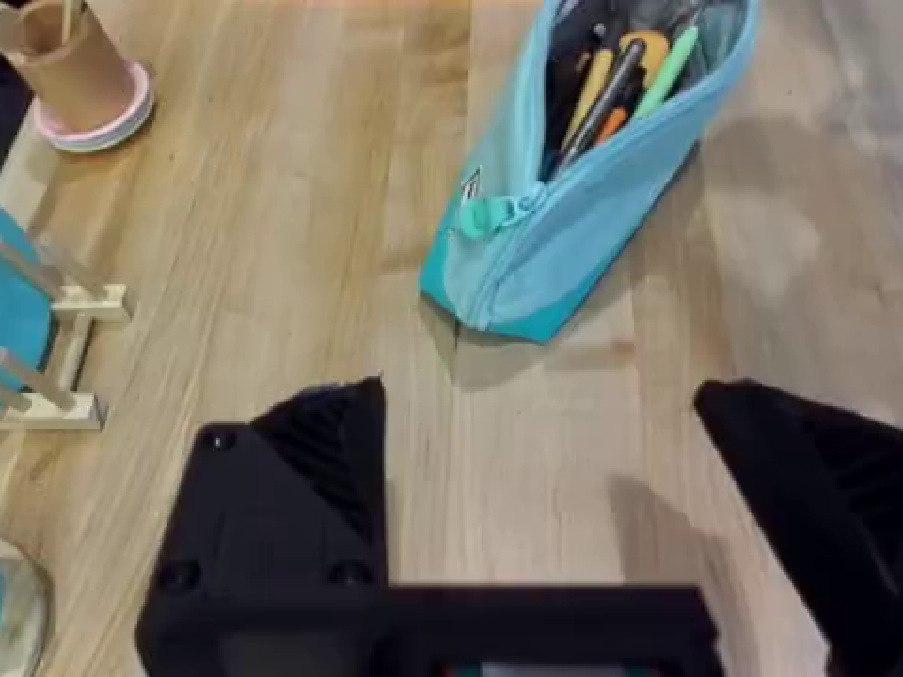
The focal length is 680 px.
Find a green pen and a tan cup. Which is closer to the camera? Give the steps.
Green pen: at (683, 47), depth ≈ 36.6 cm
Tan cup: at (78, 72), depth ≈ 41.6 cm
Compare the depths: 36.6 < 41.6
Closer to the camera: green pen
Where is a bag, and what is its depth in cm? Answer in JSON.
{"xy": [533, 236], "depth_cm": 30.0}
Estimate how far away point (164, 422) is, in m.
0.36
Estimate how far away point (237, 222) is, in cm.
41.8
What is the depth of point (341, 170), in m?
0.43
